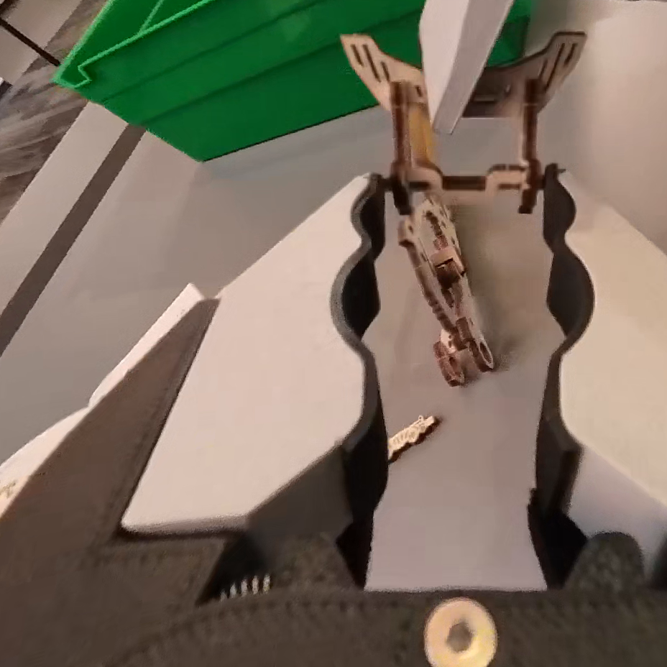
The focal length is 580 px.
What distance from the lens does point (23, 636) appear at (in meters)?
0.066

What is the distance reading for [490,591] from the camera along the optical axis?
2.16 inches

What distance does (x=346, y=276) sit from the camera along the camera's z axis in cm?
9.9

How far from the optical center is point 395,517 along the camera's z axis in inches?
8.57

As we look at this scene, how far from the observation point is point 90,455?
8.0cm

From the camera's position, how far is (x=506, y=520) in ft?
0.620

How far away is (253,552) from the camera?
72 mm

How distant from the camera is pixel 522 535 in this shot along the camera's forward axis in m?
0.184

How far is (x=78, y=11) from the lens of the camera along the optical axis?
4660mm
